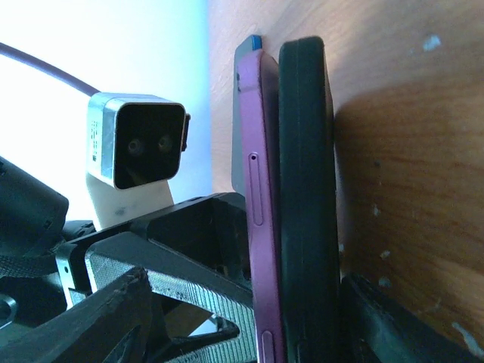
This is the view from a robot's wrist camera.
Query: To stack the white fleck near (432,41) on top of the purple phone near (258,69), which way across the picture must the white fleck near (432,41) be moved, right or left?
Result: left
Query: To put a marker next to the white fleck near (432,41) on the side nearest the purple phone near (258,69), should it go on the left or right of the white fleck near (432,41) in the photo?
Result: left
